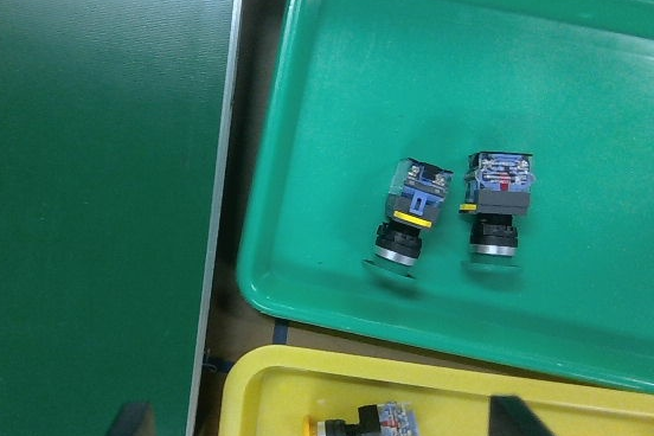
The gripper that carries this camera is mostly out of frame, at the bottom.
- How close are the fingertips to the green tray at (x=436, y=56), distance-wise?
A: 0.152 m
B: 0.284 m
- B
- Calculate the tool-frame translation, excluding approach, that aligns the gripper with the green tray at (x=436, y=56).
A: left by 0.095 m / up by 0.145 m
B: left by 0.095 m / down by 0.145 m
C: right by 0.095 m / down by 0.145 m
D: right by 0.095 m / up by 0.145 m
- D
